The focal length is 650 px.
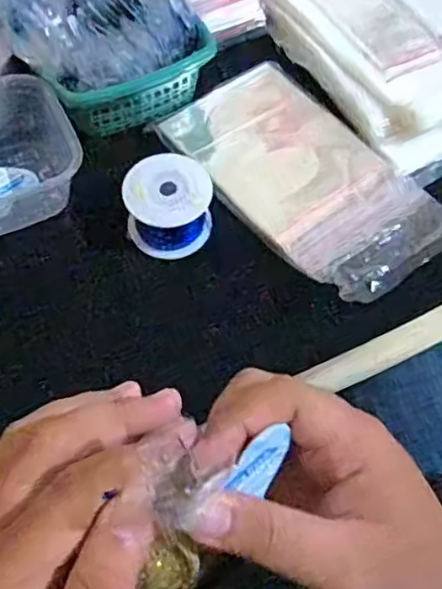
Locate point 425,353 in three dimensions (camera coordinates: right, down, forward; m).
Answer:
(0.173, 0.049, 0.550)

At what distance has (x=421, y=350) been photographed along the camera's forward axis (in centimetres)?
54.9

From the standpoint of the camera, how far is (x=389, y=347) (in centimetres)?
54.8

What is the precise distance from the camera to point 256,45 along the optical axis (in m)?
0.637

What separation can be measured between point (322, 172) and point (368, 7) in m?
0.165

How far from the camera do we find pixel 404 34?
598 millimetres

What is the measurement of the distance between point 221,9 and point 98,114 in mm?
185

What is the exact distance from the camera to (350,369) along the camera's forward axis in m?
0.546

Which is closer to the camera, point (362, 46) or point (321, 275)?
point (321, 275)

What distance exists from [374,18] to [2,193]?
378 millimetres

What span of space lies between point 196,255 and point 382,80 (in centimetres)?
23.3

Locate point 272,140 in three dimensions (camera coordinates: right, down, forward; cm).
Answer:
(5.1, -15.1, 62.8)

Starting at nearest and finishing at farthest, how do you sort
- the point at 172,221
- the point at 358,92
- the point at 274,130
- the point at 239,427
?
the point at 239,427, the point at 172,221, the point at 358,92, the point at 274,130

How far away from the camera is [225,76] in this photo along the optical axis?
0.648 m

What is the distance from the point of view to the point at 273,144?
24.74 inches

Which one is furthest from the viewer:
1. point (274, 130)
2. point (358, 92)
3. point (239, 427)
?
point (274, 130)

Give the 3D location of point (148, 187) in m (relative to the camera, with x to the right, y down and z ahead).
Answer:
(-0.055, -0.084, 0.499)

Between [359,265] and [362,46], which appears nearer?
[359,265]

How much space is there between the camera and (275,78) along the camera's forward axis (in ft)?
2.015

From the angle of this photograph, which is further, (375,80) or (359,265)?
(375,80)

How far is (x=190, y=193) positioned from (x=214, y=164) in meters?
0.167

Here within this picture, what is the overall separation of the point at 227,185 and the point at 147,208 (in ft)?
0.567

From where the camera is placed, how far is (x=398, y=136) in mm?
564
